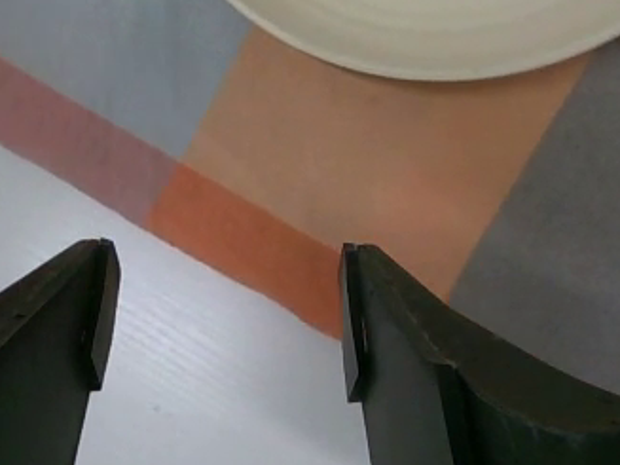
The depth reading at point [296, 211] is 25.6 cm.
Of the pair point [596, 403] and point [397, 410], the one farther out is point [397, 410].
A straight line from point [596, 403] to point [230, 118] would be 19.3 cm long.
